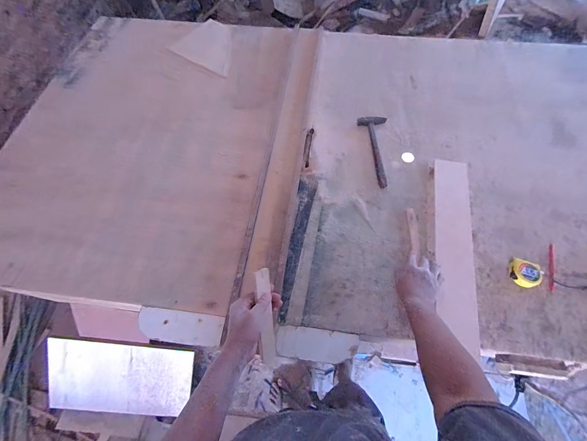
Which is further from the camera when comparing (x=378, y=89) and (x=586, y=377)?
(x=586, y=377)

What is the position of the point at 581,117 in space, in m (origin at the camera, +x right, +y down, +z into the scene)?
(0.964, -0.345, 0.918)

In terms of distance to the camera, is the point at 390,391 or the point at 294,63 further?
the point at 390,391

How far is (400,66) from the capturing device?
105.0 cm

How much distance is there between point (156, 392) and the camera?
1150mm

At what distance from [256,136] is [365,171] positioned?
365 millimetres

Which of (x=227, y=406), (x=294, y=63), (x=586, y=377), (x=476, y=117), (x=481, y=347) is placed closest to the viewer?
(x=227, y=406)

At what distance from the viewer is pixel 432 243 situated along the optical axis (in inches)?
29.77

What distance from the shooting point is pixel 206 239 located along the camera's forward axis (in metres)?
0.741

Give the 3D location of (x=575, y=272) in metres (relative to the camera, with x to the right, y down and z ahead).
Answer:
(0.733, 0.134, 0.713)

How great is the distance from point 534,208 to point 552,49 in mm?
775

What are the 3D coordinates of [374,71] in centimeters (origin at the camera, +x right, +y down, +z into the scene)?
(30.9, -57.0, 104.8)

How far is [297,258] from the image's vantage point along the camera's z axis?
750 millimetres

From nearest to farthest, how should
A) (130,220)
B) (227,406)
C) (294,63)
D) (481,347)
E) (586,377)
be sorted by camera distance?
(227,406) < (481,347) < (130,220) < (294,63) < (586,377)

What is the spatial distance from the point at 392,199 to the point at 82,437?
5.038ft

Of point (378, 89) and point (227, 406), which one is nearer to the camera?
point (227, 406)

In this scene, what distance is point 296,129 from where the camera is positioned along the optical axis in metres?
0.904

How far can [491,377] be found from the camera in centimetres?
69.8

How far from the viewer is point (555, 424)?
118.5 centimetres

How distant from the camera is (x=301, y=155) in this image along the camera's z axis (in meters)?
0.870

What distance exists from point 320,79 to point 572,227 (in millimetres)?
896

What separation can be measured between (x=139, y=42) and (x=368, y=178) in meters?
1.083

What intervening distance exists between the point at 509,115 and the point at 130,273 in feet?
4.218
